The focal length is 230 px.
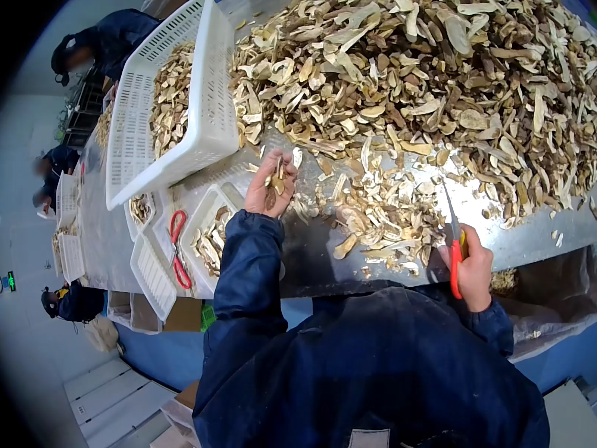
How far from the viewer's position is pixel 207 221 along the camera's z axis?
0.54 m

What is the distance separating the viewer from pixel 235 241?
1.203 feet

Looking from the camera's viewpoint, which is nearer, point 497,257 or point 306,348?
point 306,348

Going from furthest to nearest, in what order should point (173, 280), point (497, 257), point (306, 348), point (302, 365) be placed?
point (173, 280), point (497, 257), point (306, 348), point (302, 365)

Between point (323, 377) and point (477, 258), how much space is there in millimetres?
265

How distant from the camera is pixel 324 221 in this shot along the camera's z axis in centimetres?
42.1

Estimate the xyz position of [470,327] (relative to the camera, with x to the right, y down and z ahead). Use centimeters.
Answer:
(26.8, 16.2, 25.9)

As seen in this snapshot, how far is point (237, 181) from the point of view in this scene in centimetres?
50.0

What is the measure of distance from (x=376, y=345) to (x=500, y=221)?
329mm

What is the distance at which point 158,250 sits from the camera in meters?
0.64

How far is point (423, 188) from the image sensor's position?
34.6 centimetres

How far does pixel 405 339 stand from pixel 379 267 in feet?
0.66

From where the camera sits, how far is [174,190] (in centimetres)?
59.5

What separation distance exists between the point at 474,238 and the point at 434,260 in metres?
0.10

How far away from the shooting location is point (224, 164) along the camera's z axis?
1.681ft

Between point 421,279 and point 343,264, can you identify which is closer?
point 421,279

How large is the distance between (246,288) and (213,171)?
1.045ft

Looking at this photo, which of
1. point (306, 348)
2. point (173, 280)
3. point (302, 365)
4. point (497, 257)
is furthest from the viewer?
point (173, 280)

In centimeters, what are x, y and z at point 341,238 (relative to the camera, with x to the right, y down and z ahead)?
(7.8, 2.7, 41.5)

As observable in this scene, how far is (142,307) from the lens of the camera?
1.06 meters

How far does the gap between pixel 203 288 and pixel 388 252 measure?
463 mm

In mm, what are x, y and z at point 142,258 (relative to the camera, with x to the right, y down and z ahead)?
(-578, 113, 696)

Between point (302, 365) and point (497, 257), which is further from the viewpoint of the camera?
point (497, 257)
